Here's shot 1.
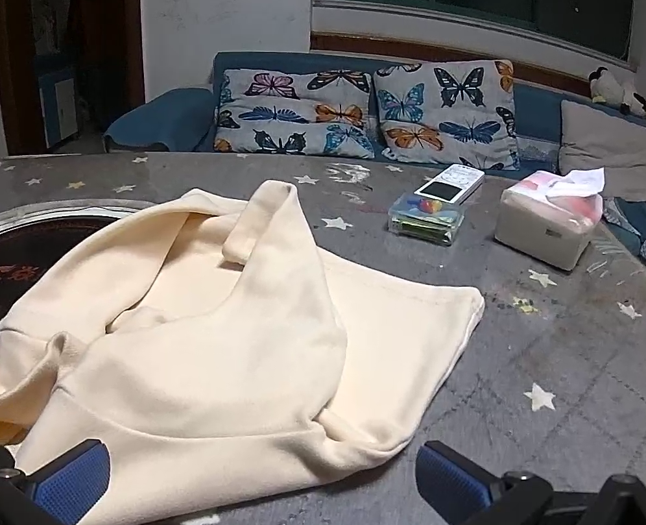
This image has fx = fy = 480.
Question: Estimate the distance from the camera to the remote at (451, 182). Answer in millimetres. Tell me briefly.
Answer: Approximately 560 mm.

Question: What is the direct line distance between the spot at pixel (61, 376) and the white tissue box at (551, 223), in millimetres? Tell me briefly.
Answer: Somewhere around 407 mm.

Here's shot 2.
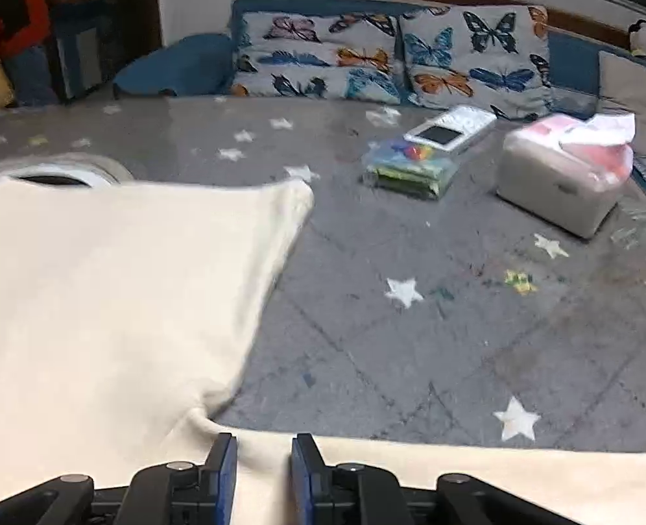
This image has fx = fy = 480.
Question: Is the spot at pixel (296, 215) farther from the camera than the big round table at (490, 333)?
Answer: yes

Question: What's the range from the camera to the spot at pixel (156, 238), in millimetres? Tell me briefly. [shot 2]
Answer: 284 mm from the camera.

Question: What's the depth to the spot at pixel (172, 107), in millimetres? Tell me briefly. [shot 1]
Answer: It's 1599 mm away.

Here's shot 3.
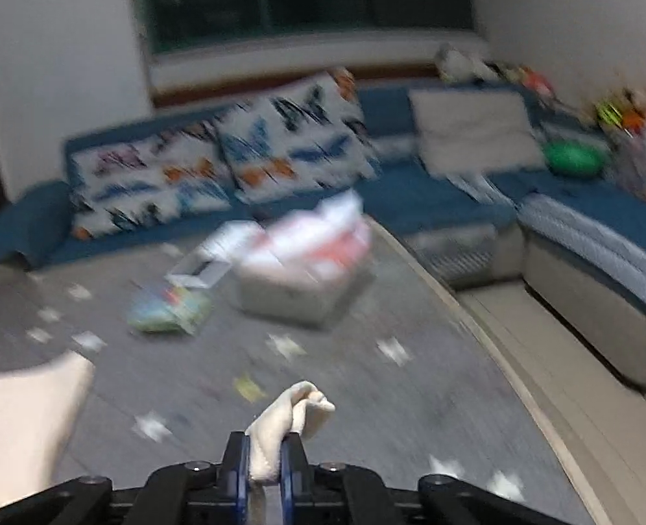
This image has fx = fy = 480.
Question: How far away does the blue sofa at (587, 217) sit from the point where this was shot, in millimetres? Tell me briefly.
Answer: 1446 mm or so.

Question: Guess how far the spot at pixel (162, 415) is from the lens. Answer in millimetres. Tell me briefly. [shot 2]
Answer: Looks like 172 mm.

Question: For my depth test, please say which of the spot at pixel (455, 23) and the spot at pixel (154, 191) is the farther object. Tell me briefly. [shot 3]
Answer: Farther: the spot at pixel (455, 23)

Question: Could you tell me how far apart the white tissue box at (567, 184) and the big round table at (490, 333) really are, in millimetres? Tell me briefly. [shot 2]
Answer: Looks like 156 mm.

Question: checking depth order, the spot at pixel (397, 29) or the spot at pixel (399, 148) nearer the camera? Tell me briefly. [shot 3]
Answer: The spot at pixel (399, 148) is nearer the lens.

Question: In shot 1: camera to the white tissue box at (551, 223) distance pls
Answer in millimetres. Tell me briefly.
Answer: Its depth is about 411 mm.

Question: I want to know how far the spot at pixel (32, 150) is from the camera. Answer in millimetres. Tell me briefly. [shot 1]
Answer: Approximately 2405 mm.

